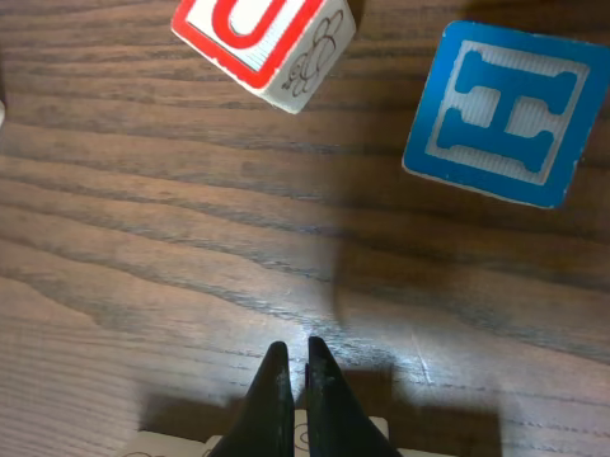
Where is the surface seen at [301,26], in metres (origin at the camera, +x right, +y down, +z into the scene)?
(-0.001, -0.044, 0.089)

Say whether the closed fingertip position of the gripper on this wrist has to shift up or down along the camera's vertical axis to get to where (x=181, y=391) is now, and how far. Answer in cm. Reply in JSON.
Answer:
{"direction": "down", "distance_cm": 2.2}

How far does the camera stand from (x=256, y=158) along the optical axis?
0.125 meters

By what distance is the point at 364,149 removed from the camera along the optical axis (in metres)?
0.117

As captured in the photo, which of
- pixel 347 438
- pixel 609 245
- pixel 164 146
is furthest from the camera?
pixel 164 146

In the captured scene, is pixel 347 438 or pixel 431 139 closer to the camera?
pixel 347 438

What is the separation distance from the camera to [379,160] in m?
0.116

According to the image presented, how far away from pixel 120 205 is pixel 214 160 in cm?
3.9

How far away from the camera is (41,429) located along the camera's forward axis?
159 mm

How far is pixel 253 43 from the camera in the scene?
0.091 m

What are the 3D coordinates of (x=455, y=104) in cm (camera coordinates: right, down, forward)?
(2.9, -2.4, 8.2)

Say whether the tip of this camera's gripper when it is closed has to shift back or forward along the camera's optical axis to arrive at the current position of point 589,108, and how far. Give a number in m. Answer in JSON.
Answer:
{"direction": "back", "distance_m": 0.018}

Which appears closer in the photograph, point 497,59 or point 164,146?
point 497,59

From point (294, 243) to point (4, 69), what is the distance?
0.420 feet

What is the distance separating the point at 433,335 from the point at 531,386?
0.090ft

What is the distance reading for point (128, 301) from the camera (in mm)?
142

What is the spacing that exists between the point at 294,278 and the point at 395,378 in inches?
1.63

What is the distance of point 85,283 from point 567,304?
0.152m

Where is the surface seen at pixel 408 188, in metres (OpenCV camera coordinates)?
(0.028, -0.011, 0.115)

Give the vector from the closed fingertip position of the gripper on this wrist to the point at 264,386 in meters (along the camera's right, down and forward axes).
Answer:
(-0.002, -0.006, -0.022)

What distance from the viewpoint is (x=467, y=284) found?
11.3 centimetres

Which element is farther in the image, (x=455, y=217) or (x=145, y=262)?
(x=145, y=262)

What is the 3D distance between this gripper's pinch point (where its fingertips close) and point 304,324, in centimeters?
3.2

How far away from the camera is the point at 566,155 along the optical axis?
78mm

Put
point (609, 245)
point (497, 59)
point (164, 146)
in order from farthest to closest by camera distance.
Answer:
point (164, 146) > point (609, 245) > point (497, 59)

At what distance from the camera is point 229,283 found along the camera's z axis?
0.432 ft

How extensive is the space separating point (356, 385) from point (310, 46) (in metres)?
0.095
